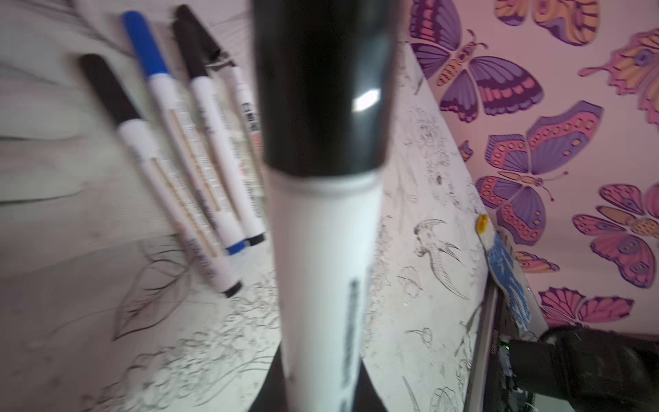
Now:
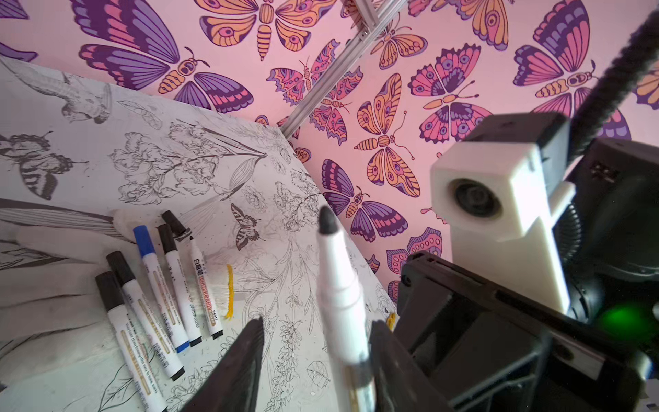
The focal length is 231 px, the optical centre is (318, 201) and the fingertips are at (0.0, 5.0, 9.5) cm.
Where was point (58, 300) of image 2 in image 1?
out of view
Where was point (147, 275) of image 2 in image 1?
[161, 115]
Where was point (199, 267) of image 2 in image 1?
[251, 117]
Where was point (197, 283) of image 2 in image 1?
[250, 146]
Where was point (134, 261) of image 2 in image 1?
[133, 83]
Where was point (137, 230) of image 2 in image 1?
[132, 20]
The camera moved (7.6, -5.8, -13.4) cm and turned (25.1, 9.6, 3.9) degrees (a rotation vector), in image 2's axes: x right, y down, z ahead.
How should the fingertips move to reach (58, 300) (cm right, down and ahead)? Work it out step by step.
In image 1: out of view, so can't triangulate
Depth by eye: about 20.1 cm
Right of the camera: about -22.6 cm
Down from the camera: about 8.1 cm
From the fingertips = (right, down, depth) - fingertips = (-22.6, 8.1, 20.1) - (0.0, 5.0, 9.5) = (-22.6, 3.1, 10.6) cm
Between the fingers? no
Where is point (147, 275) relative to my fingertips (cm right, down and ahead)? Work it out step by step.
In image 1: (161, 115)
Lens distortion: small, but non-square pixels can throw off triangulation
Depth by eye: about 25.5 cm
Right of the camera: about -18.8 cm
Down from the camera: about 7.6 cm
From the fingertips = (right, down, depth) - fingertips = (-18.8, 7.6, 25.5) - (0.0, 5.0, 9.5) = (-18.8, 2.6, 16.0) cm
Between the fingers? no
